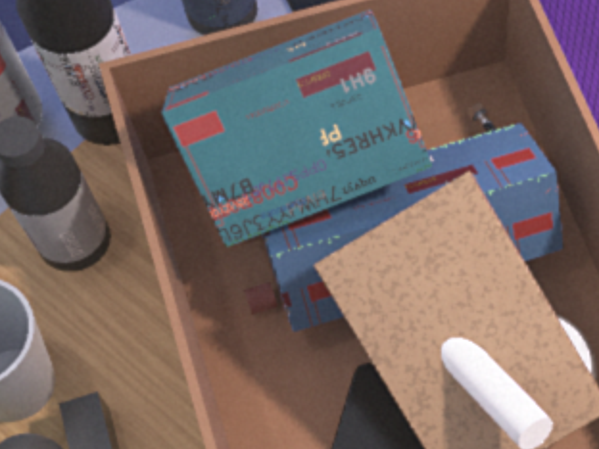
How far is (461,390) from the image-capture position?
2.510 feet

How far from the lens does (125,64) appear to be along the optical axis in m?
0.87

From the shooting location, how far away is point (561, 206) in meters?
0.91

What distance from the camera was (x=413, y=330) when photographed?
77.0 cm

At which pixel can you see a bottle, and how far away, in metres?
[62, 10], 0.849 metres

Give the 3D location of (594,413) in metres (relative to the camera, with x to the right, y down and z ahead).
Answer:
(0.183, 0.118, 0.750)

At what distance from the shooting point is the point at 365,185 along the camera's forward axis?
800 mm

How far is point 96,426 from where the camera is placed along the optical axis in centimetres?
83.6

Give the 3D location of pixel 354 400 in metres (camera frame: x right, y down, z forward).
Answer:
(0.037, 0.121, 0.848)

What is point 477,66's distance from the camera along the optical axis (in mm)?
977

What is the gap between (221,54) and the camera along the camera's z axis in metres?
0.88
